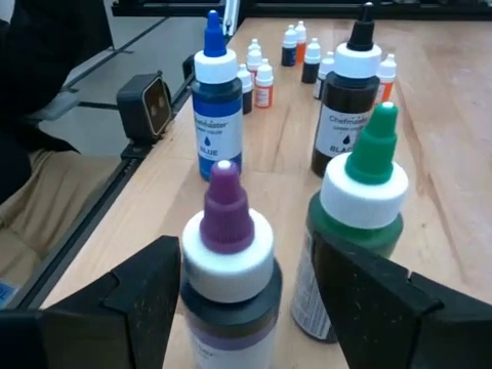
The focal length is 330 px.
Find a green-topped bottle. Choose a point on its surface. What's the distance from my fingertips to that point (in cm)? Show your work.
Where the fingertips would meet: at (248, 242), depth ≈ 10.9 cm
Green-topped bottle: at (354, 208), depth ≈ 11.1 cm
Forward = object depth - fingertip depth = 11.1 - 10.9 = 0.2 cm
Right of the fingertips ≈ 3.6 cm
Down from the fingertips ≈ -1.1 cm
Straight-line distance = √(forward² + right² + down²) = √(0.2² + 3.6² + (-1.1)²) = 3.8 cm
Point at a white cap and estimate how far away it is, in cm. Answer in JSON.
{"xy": [313, 51], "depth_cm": 37.2}
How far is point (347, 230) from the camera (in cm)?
11.7
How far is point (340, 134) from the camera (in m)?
0.23
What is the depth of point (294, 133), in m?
0.31
